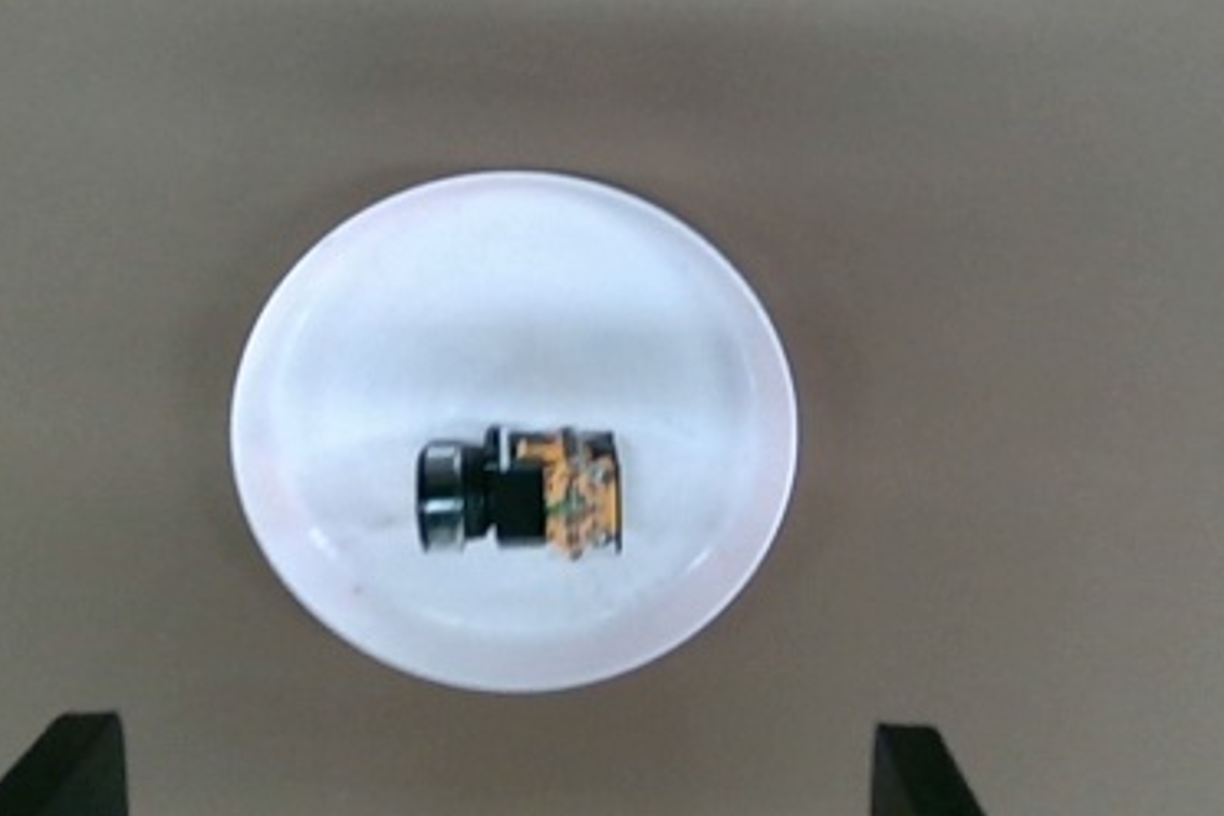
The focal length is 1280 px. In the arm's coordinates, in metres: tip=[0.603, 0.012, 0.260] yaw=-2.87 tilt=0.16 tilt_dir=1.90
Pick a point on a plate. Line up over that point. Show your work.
Plate: at (511, 238)
Where the gripper would land: (543, 254)
Offset right in the image: about -0.011 m
Offset up in the image: about 0.006 m
Image right, in the arm's axes = (cos(yaw), sin(yaw)) = (cos(-2.87), sin(-2.87)) = (-0.963, -0.268)
Image up, in the arm's axes = (-sin(yaw), cos(yaw)) = (0.268, -0.963)
Move = offset right * image right + offset up * image up = -0.011 * (-0.963, -0.268) + 0.006 * (0.268, -0.963) = (0.012, -0.003) m
Goal = tip + move = (0.603, 0.012) + (0.012, -0.003) = (0.615, 0.009) m
Length of the move = sqrt(0.012^2 + (-0.003)^2) = 0.012 m
Lined up before the move (within 0.02 m)? 0.012 < 0.02, so yes
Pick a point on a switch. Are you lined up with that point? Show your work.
Switch: at (524, 495)
Where the gripper would land: (543, 254)
Offset right in the image: about -0.008 m
Offset up in the image: about -0.074 m
Image right, in the arm's axes = (cos(yaw), sin(yaw)) = (cos(-2.87), sin(-2.87)) = (-0.963, -0.268)
Image up, in the arm's axes = (-sin(yaw), cos(yaw)) = (0.268, -0.963)
Move = offset right * image right + offset up * image up = -0.008 * (-0.963, -0.268) + (-0.074) * (0.268, -0.963) = (-0.012, 0.073) m
Goal = tip + move = (0.603, 0.012) + (-0.012, 0.073) = (0.591, 0.085) m
Length of the move = sqrt((-0.012)^2 + 0.073^2) = 0.074 m
Lined up (within 0.02 m)? 0.074 >= 0.02, so no
